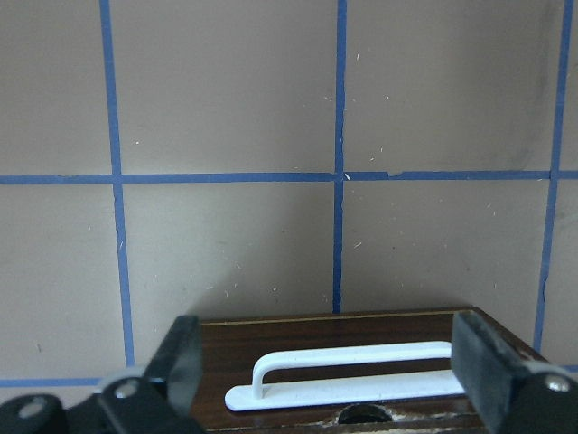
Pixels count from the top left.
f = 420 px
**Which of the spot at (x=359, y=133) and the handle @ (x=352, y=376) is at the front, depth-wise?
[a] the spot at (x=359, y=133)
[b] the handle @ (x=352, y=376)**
[b] the handle @ (x=352, y=376)

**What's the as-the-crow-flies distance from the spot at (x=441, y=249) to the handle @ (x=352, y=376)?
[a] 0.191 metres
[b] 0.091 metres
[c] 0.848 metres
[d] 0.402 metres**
[a] 0.191 metres

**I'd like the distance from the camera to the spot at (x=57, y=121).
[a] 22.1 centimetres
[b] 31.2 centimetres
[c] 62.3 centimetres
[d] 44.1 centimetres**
[d] 44.1 centimetres

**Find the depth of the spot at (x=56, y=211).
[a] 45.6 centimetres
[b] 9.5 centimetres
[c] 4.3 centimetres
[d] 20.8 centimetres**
[a] 45.6 centimetres

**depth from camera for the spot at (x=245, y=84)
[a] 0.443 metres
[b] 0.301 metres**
[a] 0.443 metres

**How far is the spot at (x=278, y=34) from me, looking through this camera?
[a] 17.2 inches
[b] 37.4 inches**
[a] 17.2 inches

